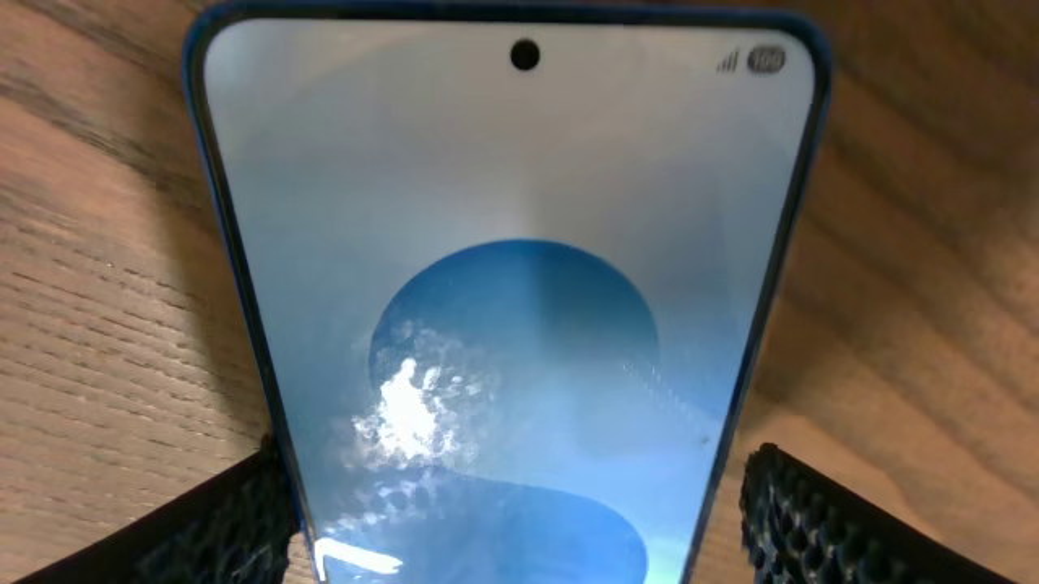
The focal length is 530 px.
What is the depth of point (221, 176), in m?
0.07
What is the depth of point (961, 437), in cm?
11.0
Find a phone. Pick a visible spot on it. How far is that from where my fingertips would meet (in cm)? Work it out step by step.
Where the fingertips would meet: pixel (518, 479), depth ~ 9.5 cm
Phone: pixel (507, 172), depth ~ 6.8 cm
Ahead = object depth - fingertip depth = 6.8 - 9.5 = -2.7 cm
Right of the fingertips ~ -0.1 cm
Down from the fingertips ~ -4.9 cm
Distance = sqrt(ahead**2 + right**2 + down**2) = sqrt((-2.7)**2 + (-0.1)**2 + (-4.9)**2) = 5.6 cm
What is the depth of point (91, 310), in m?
0.08
